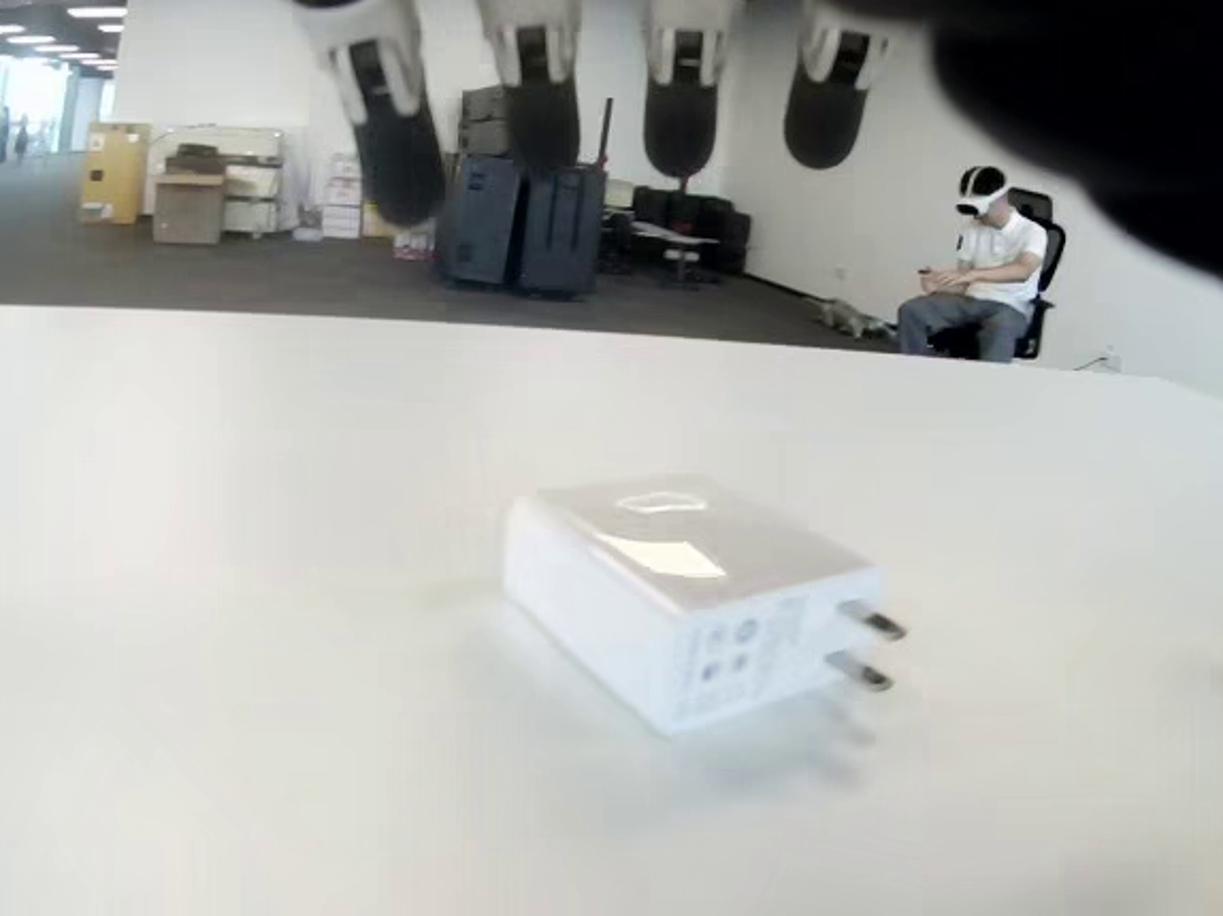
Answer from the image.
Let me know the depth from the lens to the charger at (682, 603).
That's 16.0 cm.
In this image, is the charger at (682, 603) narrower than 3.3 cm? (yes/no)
no
